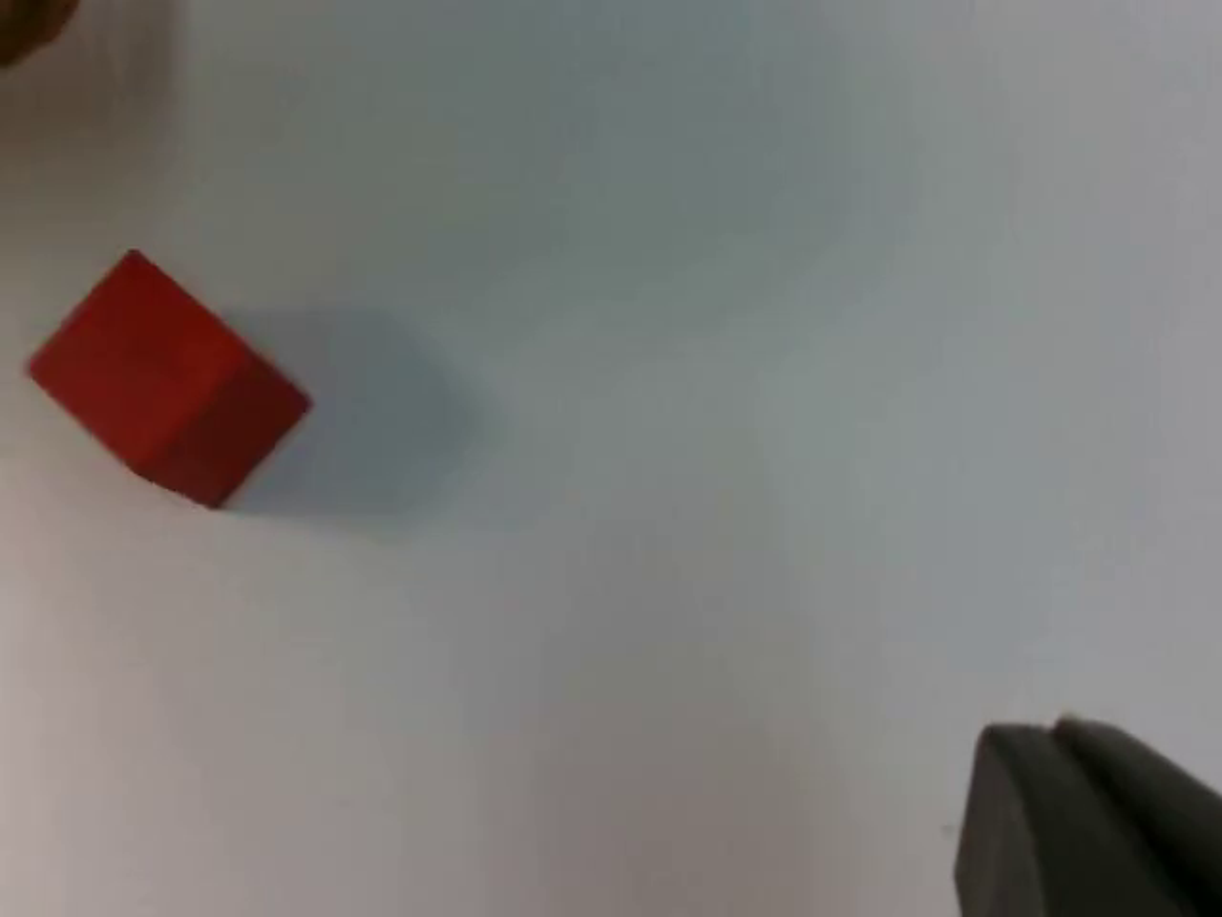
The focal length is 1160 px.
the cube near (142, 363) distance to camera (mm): 332
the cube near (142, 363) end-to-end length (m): 0.069
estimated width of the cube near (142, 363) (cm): 4.7
